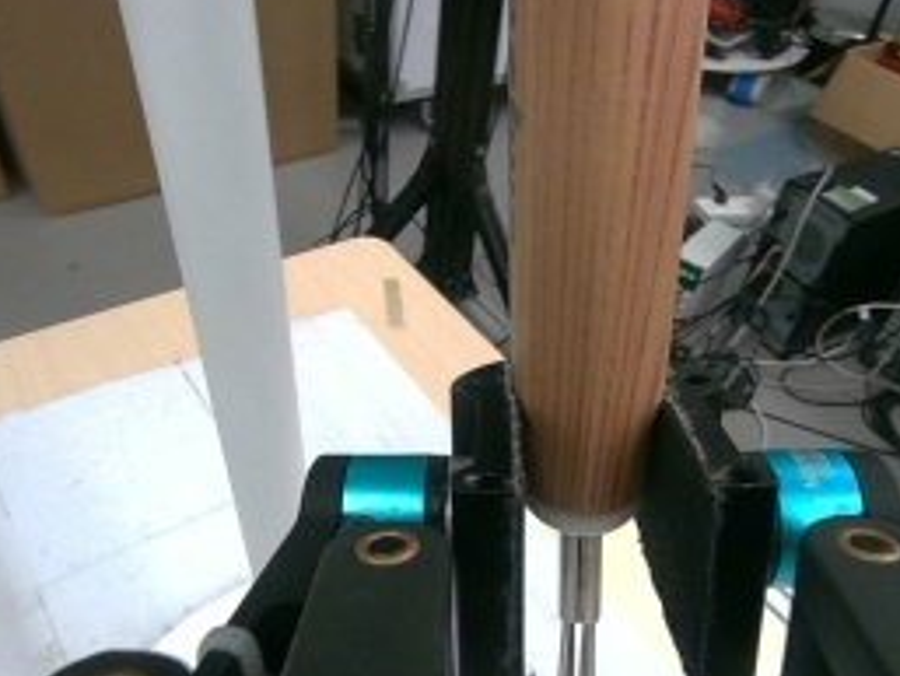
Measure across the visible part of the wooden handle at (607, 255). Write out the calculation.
Actual size ≈ 1.9 cm
Endpoints: (513, 255), (677, 255)
Apparent size = 677 - 513 = 164 px
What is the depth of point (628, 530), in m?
0.480
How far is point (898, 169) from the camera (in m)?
1.559
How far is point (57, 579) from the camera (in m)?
0.407
